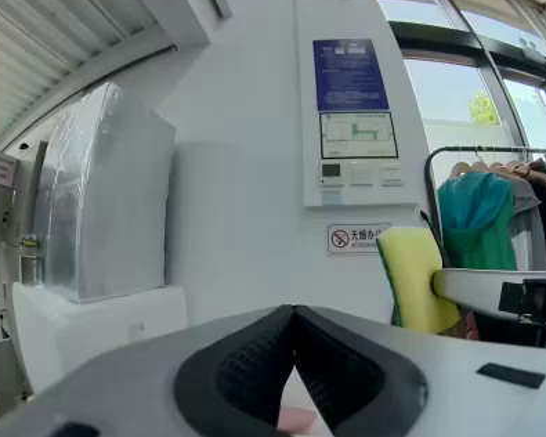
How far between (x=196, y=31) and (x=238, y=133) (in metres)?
0.81

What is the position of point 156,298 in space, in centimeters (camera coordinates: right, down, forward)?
(-41.0, 28.2, 67.5)

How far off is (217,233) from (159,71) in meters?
1.22

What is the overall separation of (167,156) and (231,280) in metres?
0.59

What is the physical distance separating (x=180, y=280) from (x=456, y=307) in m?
0.94

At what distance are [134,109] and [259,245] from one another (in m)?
0.70

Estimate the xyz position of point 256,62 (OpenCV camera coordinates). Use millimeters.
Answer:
(-103, -838, 961)

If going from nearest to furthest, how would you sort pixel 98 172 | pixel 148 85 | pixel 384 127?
pixel 98 172 → pixel 384 127 → pixel 148 85

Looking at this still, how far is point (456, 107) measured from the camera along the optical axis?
3.448ft

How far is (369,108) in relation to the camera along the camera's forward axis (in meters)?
0.75

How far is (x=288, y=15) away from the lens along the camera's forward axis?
0.98m

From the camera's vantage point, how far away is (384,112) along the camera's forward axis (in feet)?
2.40

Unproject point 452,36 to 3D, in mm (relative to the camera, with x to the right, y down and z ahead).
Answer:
(1310, -1343, 888)

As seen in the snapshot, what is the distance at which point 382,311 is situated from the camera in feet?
2.23

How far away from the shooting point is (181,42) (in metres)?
1.05

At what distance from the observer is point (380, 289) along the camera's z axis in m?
0.69

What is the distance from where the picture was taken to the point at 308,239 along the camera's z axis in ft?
2.56

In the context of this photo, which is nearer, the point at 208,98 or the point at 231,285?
the point at 231,285

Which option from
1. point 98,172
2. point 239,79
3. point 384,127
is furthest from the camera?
point 239,79

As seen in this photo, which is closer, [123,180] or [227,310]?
[123,180]

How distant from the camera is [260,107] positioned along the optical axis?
0.91 metres

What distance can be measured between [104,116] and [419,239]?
0.84 m

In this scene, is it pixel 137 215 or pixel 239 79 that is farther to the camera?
pixel 239 79
